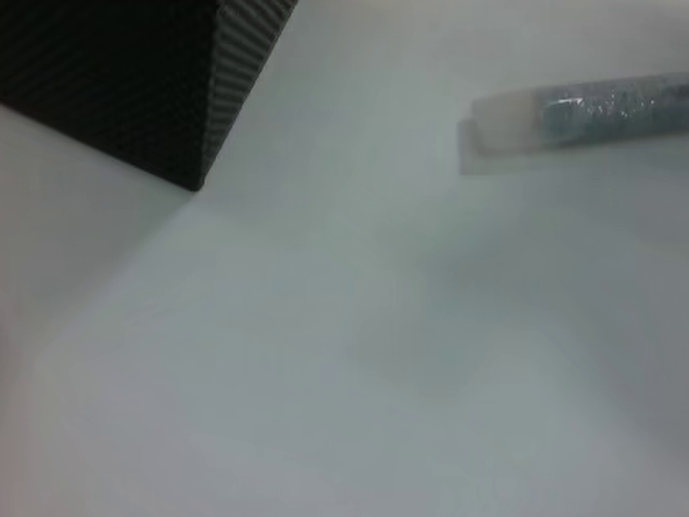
Which is further off, the pen holder near [110, 8] or the spot at [409, 15]?
spot at [409, 15]

Which is further off, the spot at [279, 516] or the spot at [668, 152]?
spot at [668, 152]

Which is further off, the glue stick near [665, 107] or the spot at [46, 499]?
glue stick near [665, 107]

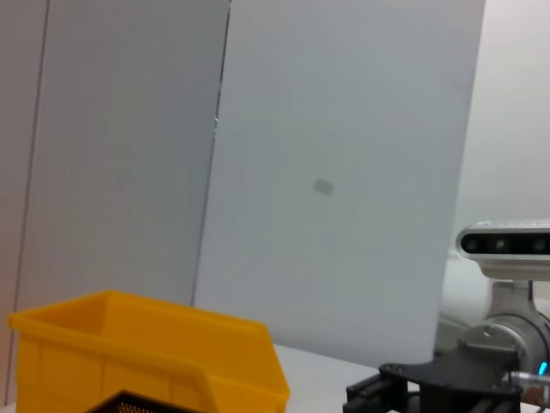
Which is further off, the spot at [341, 354] or the trash can near [149, 351]?
spot at [341, 354]

Which is further off, the spot at [56, 301] or the spot at [448, 292]?
spot at [448, 292]

Which is further off, the spot at [367, 136] or the spot at [3, 363]?
spot at [367, 136]

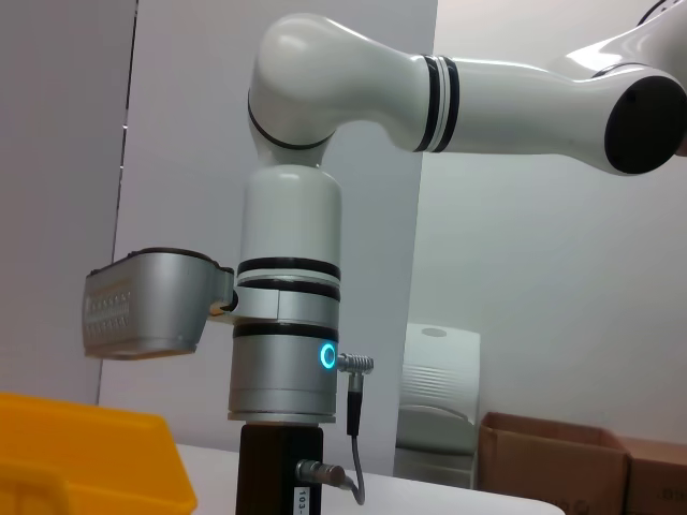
Which is further off, the trash can near [86, 452] or the spot at [352, 152]?
spot at [352, 152]

Which is further off, the spot at [434, 365] or the spot at [379, 166]?
spot at [434, 365]

Which is further off, the spot at [573, 386] or the spot at [223, 210]?
spot at [573, 386]

